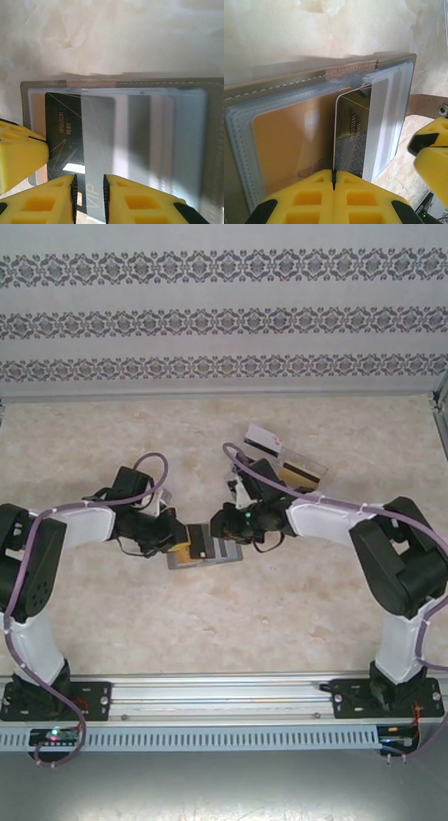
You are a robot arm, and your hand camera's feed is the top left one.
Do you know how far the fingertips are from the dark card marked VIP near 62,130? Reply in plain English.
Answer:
About 4.9 cm straight-line.
